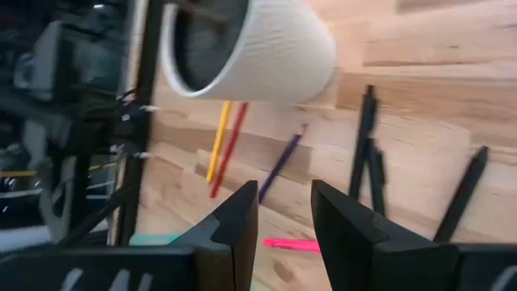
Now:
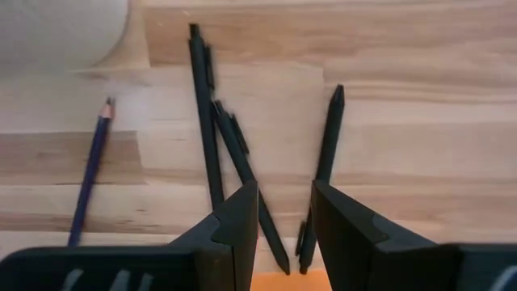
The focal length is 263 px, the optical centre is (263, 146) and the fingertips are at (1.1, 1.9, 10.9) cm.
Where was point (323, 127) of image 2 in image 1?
[460, 180]
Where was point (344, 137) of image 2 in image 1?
[480, 196]
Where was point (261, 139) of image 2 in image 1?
[399, 176]
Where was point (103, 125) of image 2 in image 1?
[295, 139]
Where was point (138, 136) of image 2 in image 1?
[312, 151]
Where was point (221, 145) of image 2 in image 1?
[366, 172]
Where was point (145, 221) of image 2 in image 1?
[297, 212]
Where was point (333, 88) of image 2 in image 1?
[477, 149]
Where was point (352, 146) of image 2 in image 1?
[488, 207]
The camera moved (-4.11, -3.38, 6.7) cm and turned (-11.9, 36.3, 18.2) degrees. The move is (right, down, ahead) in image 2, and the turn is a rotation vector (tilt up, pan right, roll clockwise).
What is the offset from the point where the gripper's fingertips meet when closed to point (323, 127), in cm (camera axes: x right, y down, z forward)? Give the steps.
In image 1: (460, 180)
Lens distortion: small
With the camera's turn undone = (460, 180) rotated by (11.9, -36.3, -18.2) degrees = (261, 96)
Shift in x = 261 − 323 = -62 px
Pixels from centre = 261 − 263 = -2 px
Depth = (focal length × move right − pixels from centre × move ahead) / shift = (263 × (-4.11) − (-2) × 6.7) / (-62) = (-1080.93 − (-13.4)) / (-62) = -1067.53 / (-62) = 17.2 cm
Right of the camera = (x − centre x) × depth / focal length = (323 − 263) × 17.2 / 263 = 3.9 cm
Down from the camera = (y − centre y) × depth / focal length = (127 − 146) × 17.2 / 263 = -1.2 cm
Offset = (right, down, depth) − fingertips = (3.9, -1.2, 17.2) − (1.1, 1.9, 10.9) = (2.8, -3.1, 6.3) cm
Is that point where the fingertips would close? no
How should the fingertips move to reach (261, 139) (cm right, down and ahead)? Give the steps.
In image 1: (399, 176)
Lens distortion: small
With the camera's turn undone = (399, 176) rotated by (11.9, -36.3, -18.2) degrees = (218, 106)
Shift in x = 218 − 261 = -43 px
Pixels from centre = 218 − 263 = -45 px
Depth = (focal length × move right − pixels from centre × move ahead) / shift = (263 × (-4.11) − (-45) × 6.7) / (-43) = (-1080.93 − (-301.5)) / (-43) = -779.43 / (-43) = 18.1 cm
Right of the camera = (x − centre x) × depth / focal length = (261 − 263) × 18.1 / 263 = -0.1 cm
Down from the camera = (y − centre y) × depth / focal length = (139 − 146) × 18.1 / 263 = -0.5 cm
Offset = (right, down, depth) − fingertips = (-0.1, -0.5, 18.1) − (1.1, 1.9, 10.9) = (-1.2, -2.4, 7.2) cm
Is that point where the fingertips would close? no
